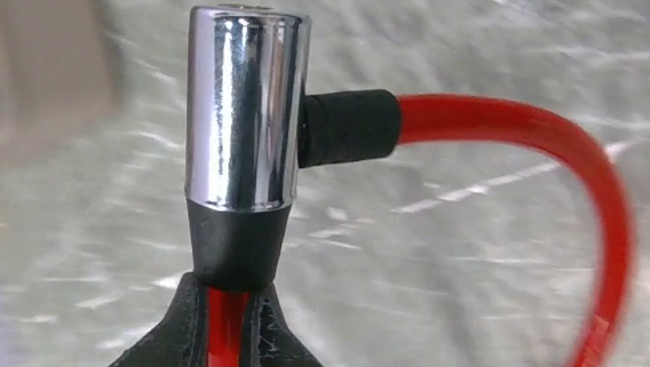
Q: Report the depth value at pixel (534, 223). (Unit: mm) Leave out the unit.
A: 290
Q: the depth at pixel (110, 95) (mm)? Leave out the unit.
A: 418
Q: Which has the larger distance to the camera, pixel (355, 360) or pixel (216, 131)?
A: pixel (355, 360)
Q: distance camera pixel (38, 251)
(Unit: mm) Leave out the unit.
A: 530
